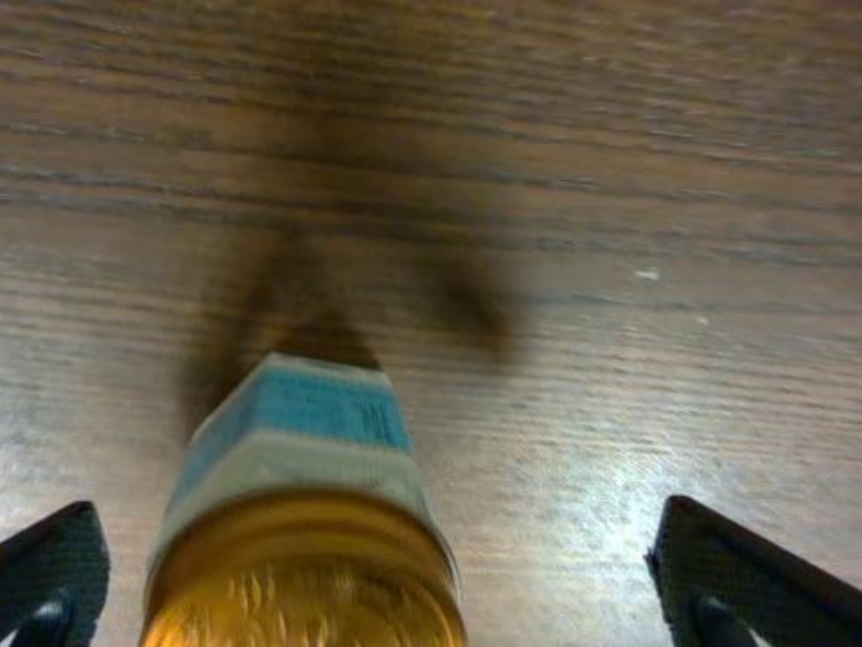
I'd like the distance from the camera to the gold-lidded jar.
about 6.3 centimetres
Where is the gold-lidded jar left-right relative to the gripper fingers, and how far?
left: 0.7 centimetres
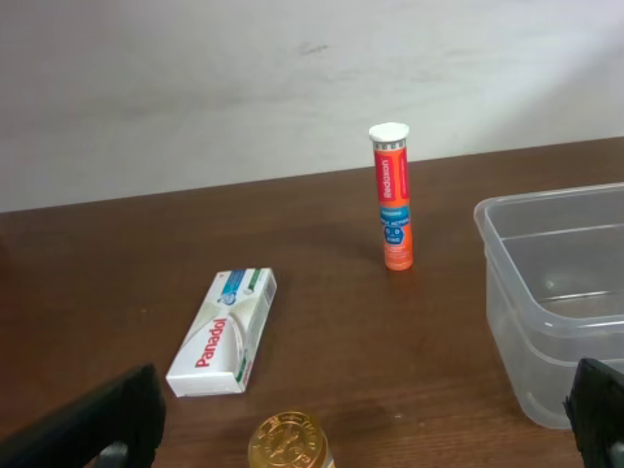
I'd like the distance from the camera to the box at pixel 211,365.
about 29.5 centimetres
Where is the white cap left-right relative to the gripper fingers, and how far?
right: 1.6 centimetres
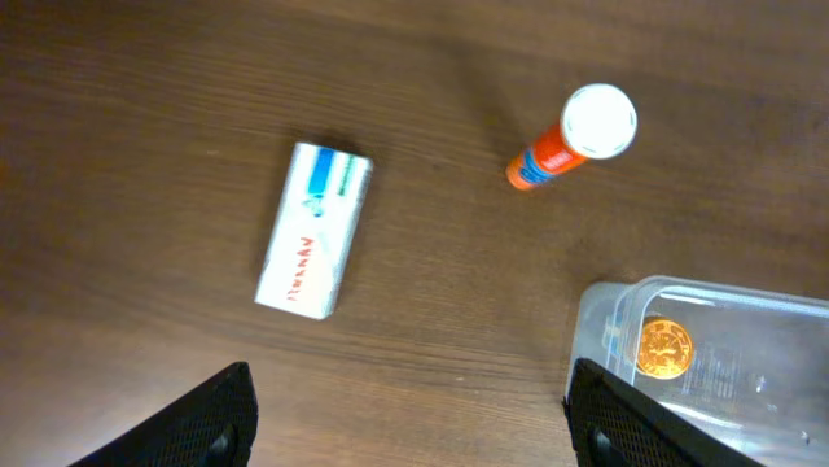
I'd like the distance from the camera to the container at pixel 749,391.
about 32.5 centimetres
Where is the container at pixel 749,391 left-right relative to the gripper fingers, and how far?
right: 26.1 centimetres
